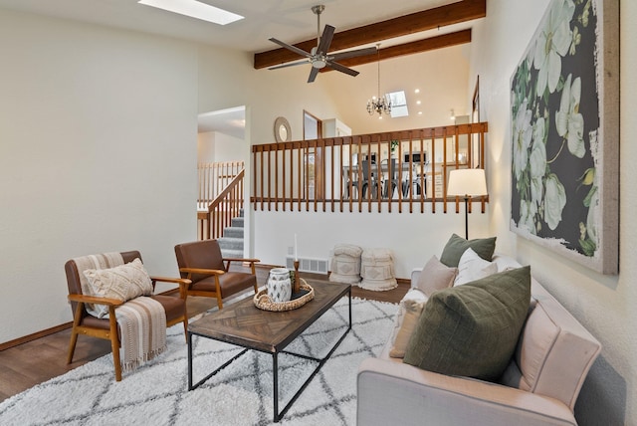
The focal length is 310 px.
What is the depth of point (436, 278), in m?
2.27
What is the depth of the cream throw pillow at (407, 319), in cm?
137.5
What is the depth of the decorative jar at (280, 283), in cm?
219.9
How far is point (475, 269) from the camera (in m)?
1.82
